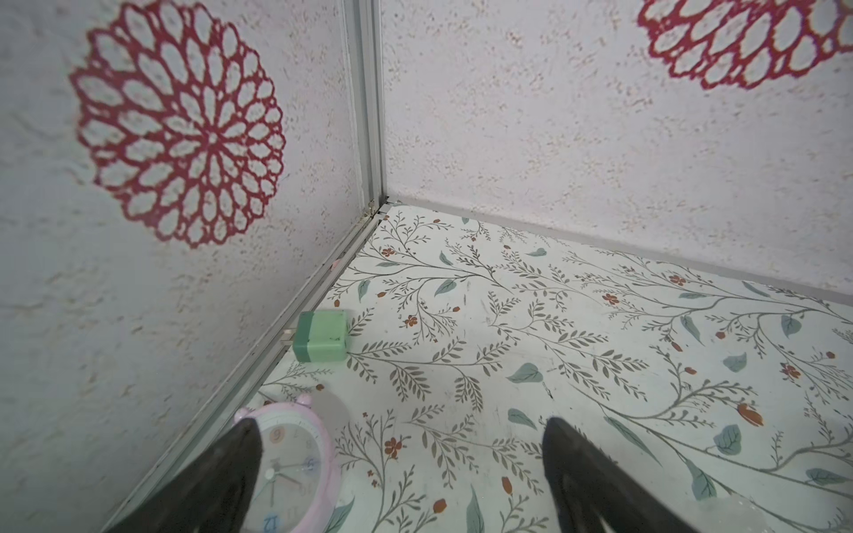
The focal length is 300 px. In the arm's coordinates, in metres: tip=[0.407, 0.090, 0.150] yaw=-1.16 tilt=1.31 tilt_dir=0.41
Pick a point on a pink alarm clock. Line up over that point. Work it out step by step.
Pink alarm clock: pixel (291, 461)
Where the gripper would land: (409, 526)
Gap right in the picture: about -0.079 m
Gap up in the picture: about 0.029 m
Picture right, in the arm's axes = (cos(yaw), sin(yaw)) = (cos(-1.16), sin(-1.16)) = (0.399, -0.917)
Picture up, in the arm's axes = (-sin(yaw), cos(yaw)) = (0.917, 0.399)
Move = gap right * picture right + gap up * picture up = -0.079 * (0.399, -0.917) + 0.029 * (0.917, 0.399) = (-0.005, 0.084) m
New position = tip + move = (0.407, 0.090) + (-0.005, 0.084) = (0.402, 0.174) m
Length of the move = sqrt((-0.005)^2 + 0.084^2) = 0.084 m
Lined up already (within 0.02 m)? 0.084 >= 0.02, so no
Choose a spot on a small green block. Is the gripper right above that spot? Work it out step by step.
Small green block: pixel (320, 337)
Where the gripper would land: (409, 526)
Gap right in the picture: about -0.078 m
Gap up in the picture: about 0.121 m
Picture right, in the arm's axes = (cos(yaw), sin(yaw)) = (cos(-1.16), sin(-1.16)) = (0.399, -0.917)
Picture up, in the arm's axes = (-sin(yaw), cos(yaw)) = (0.917, 0.399)
Move = gap right * picture right + gap up * picture up = -0.078 * (0.399, -0.917) + 0.121 * (0.917, 0.399) = (0.080, 0.120) m
New position = tip + move = (0.407, 0.090) + (0.080, 0.120) = (0.487, 0.210) m
Length of the move = sqrt(0.080^2 + 0.120^2) = 0.144 m
Lined up (within 0.02 m)? 0.144 >= 0.02, so no
